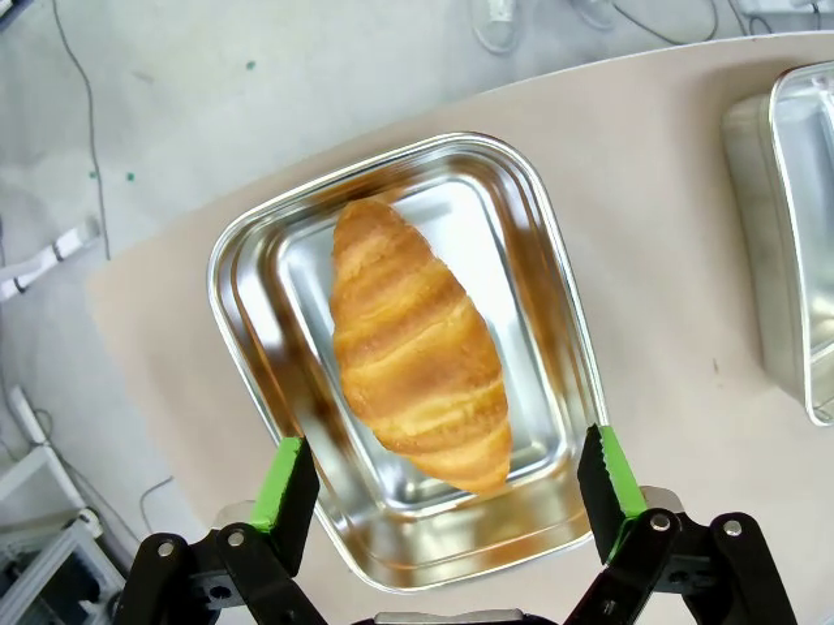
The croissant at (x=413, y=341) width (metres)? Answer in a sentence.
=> Width-wise, the croissant at (x=413, y=341) comes in at 0.062 metres.
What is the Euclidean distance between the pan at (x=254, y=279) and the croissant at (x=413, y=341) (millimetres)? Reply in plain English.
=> Straight-line distance, the pan at (x=254, y=279) to the croissant at (x=413, y=341): 73 millimetres.
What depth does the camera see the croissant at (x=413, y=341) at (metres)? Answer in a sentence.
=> In this image, the depth of the croissant at (x=413, y=341) is roughly 0.181 metres.
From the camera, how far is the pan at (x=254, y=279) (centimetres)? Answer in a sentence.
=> The range from the camera to the pan at (x=254, y=279) is 19.2 centimetres.
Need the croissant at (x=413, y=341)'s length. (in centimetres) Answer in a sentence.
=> Along its longest axis, the croissant at (x=413, y=341) measures 13.0 centimetres.
